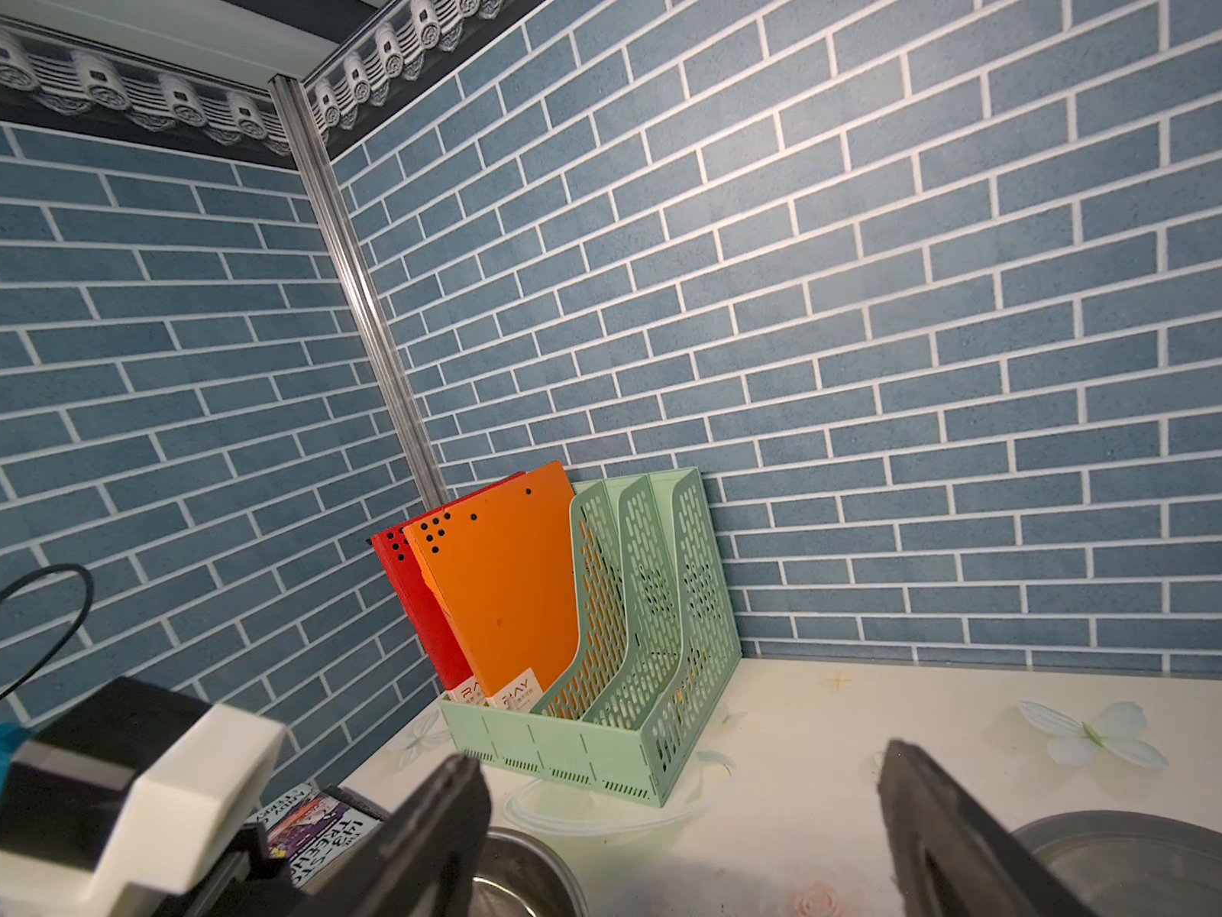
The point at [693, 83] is 685 mm above the table.
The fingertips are 360 mm off the table.
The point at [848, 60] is 640 mm above the table.
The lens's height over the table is 428 mm.
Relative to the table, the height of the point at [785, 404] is 339 mm.
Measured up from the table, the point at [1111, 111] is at 522 mm.
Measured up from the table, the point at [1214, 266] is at 386 mm.
